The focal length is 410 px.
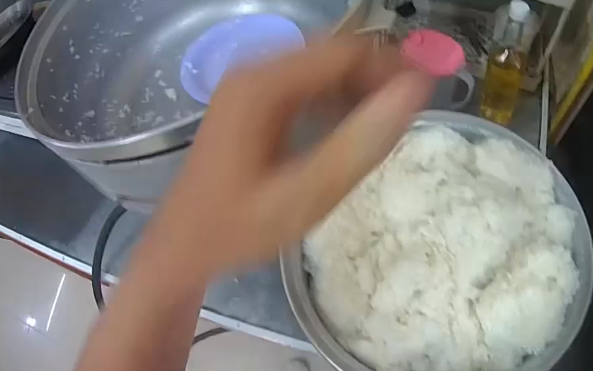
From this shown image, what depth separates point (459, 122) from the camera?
0.492 m

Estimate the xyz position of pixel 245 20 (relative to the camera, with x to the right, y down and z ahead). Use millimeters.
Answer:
(-102, -291, 691)

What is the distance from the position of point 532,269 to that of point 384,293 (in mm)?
156

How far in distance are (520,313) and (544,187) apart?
162 mm

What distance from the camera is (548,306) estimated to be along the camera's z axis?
0.332 meters

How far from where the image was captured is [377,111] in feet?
0.480

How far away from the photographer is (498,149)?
42.5 cm

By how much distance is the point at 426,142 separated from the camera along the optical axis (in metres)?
0.454

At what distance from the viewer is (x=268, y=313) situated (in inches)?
26.35

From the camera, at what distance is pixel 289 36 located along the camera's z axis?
66.6 centimetres

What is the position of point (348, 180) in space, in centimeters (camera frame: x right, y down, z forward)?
(1.8, -0.2, 14.4)

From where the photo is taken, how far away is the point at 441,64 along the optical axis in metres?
0.646

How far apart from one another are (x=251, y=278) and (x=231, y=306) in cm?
5.8

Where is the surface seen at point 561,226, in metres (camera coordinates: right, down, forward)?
(0.303, 0.041, 0.401)

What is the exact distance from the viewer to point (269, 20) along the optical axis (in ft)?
2.223

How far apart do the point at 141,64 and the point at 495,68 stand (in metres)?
0.622
